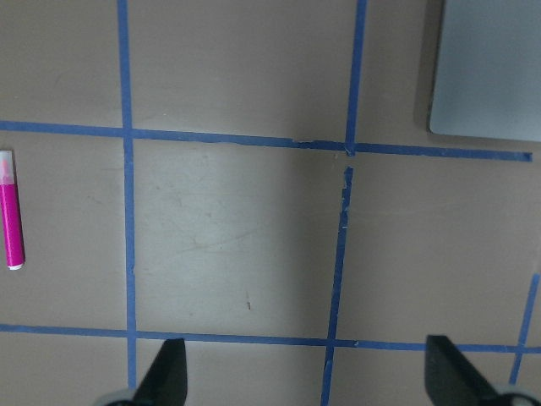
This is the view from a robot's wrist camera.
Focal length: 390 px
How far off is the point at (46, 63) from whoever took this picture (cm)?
40.4 centimetres
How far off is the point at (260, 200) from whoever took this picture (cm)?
44.3 centimetres
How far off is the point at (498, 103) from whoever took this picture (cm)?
41.7 centimetres
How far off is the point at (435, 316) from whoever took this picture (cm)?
48.2 centimetres
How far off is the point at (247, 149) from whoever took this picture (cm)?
43.0 centimetres
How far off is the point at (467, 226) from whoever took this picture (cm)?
45.7 centimetres
